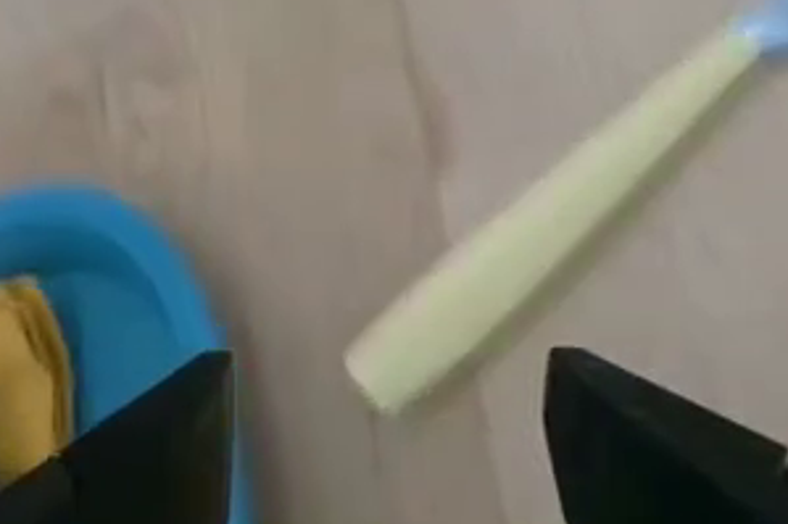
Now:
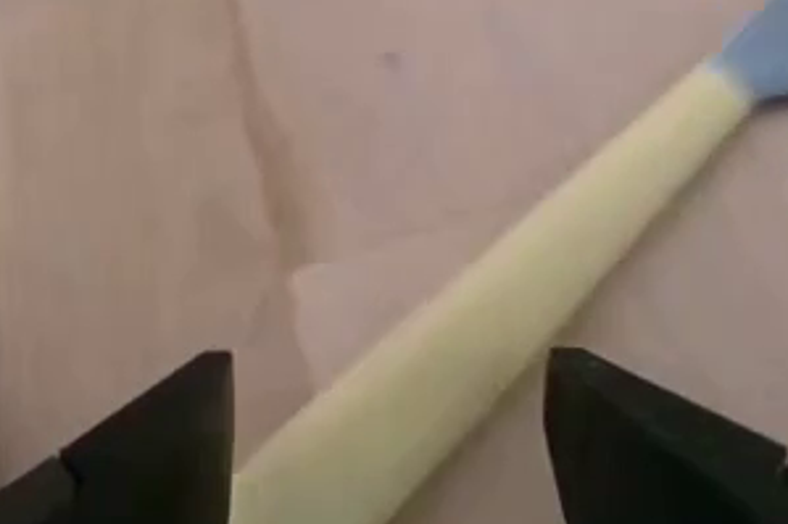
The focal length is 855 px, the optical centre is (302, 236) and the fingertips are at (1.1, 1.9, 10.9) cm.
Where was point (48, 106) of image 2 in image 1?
[269, 69]
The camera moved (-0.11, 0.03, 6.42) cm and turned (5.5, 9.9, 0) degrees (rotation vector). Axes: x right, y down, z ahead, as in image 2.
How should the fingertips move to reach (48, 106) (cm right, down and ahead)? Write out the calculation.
Match in image 1: (269, 69)
Lens distortion: small
Corrected for the turn = (269, 69) rotated by (-5.5, -9.9, 0) degrees = (120, 150)
Parallax in x = 120 - 48 = 72 px
Pixels from centre = 120 - 302 = -182 px
Depth = (focal length × move right - pixels from centre × move ahead) / parallax = (855 × (-0.11) - (-182) × 6.42) / 72 = (-94.05 - (-1168.44)) / 72 = 1074.39 / 72 = 14.9 cm
Right of the camera = (x - centre x) × depth / focal length = (48 - 302) × 14.9 / 855 = -4.4 cm
Down from the camera = (y - centre y) × depth / focal length = (106 - 236) × 14.9 / 855 = -2.3 cm
From the fingertips = (right, down, depth) - fingertips = (-4.4, -2.3, 14.9) - (1.1, 1.9, 10.9) = (-5.5, -4.2, 4.0) cm
Between the fingers? no
